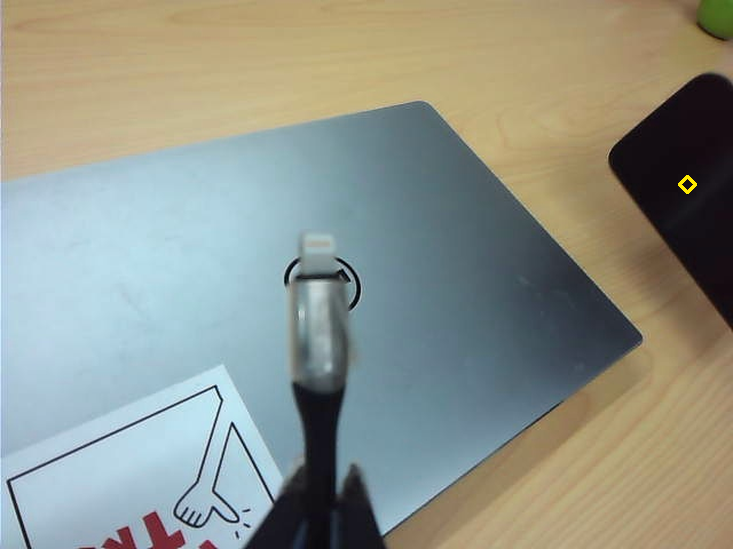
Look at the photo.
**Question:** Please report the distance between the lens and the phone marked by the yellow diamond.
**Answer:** 32 cm

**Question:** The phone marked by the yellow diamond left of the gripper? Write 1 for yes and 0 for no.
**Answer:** 0

